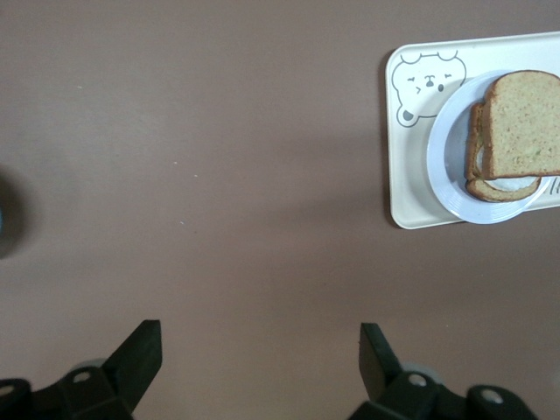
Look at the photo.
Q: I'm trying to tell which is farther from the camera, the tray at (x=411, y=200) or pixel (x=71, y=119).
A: the tray at (x=411, y=200)
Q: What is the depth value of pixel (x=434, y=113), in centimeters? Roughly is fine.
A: 50 centimeters
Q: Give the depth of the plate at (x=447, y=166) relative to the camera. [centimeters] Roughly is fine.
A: 51 centimeters
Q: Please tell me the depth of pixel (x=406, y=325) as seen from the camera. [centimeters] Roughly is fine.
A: 57 centimeters
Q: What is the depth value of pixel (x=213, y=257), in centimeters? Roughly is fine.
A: 50 centimeters
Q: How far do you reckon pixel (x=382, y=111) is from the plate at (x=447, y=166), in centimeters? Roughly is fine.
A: 13 centimeters
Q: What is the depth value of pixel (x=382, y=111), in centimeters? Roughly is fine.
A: 49 centimeters
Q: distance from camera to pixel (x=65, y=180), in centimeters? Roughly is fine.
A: 45 centimeters
